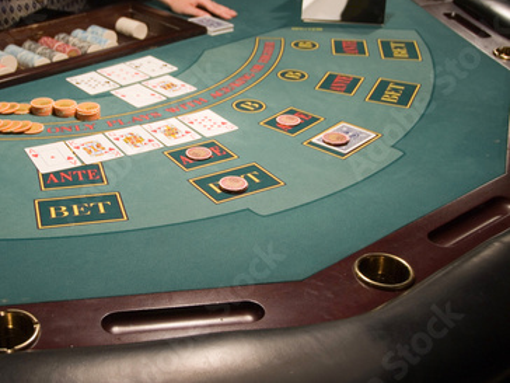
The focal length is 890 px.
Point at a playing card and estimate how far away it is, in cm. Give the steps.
Location: (171, 132)
Opposite edges: (143, 126), (201, 136)
Apparent span = √((201 - 143)² + (136 - 126)²) = 59 px
Real span ≈ 8.2 cm
Depth = focal length · real span / apparent span = 890 · 8.2 / 59 = 123.7 cm
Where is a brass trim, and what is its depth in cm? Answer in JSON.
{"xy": [6, 331], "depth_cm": 94.2}
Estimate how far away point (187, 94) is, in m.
1.359
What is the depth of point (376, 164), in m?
1.160
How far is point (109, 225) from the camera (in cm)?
106.6
